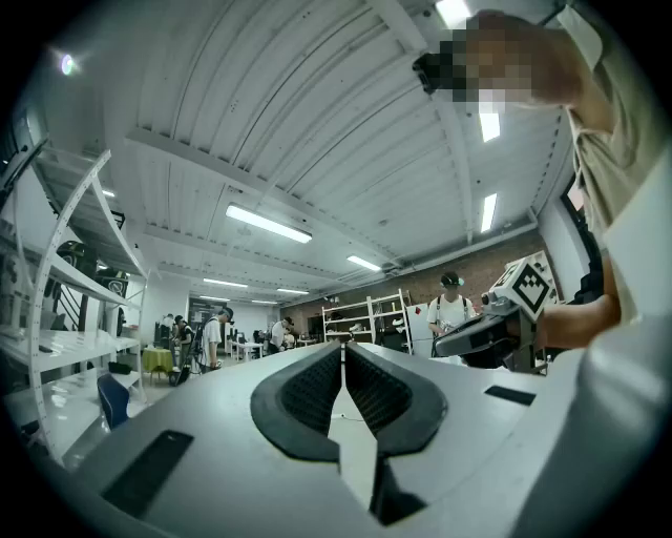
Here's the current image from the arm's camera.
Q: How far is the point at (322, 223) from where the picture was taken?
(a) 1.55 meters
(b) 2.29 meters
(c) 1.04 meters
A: b
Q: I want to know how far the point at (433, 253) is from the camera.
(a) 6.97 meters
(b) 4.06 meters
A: b
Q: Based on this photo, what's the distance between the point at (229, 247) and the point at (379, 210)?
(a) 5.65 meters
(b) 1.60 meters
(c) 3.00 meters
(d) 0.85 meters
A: c
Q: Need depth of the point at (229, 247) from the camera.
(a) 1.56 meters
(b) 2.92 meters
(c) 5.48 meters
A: b
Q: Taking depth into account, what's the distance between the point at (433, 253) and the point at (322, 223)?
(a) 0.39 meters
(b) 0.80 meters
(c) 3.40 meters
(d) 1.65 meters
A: c
